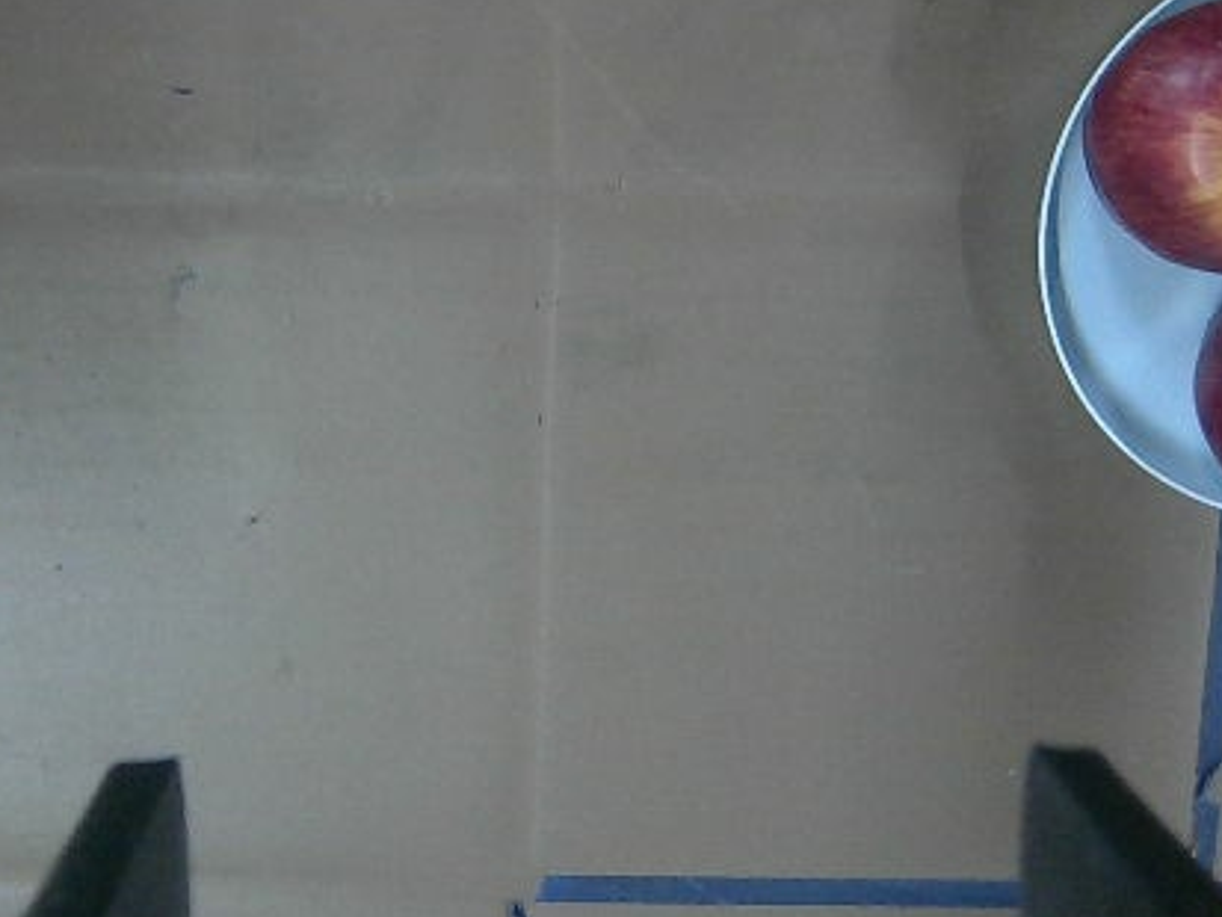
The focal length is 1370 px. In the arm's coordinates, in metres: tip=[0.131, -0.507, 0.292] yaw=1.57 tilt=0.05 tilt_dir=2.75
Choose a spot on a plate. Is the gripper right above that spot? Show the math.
Plate: at (1128, 312)
Where the gripper would land: (522, 420)
Error right in the picture ≈ 0.196 m
Error up in the picture ≈ 0.031 m
Picture right, in the arm's axes = (cos(yaw), sin(yaw)) = (cos(1.57), sin(1.57)) = (0.001, 1.000)
Picture up, in the arm's axes = (-sin(yaw), cos(yaw)) = (-1.000, 0.001)
Move = error right × picture right + error up × picture up = 0.196 × (0.001, 1.000) + 0.031 × (-1.000, 0.001) = (-0.031, 0.196) m
Target = tip + move = (0.131, -0.507) + (-0.031, 0.196) = (0.100, -0.311) m
Distance to move = √((-0.031)² + 0.196²) = 0.198 m
Lined up (within 0.02 m)? 0.198 ≥ 0.02, so no
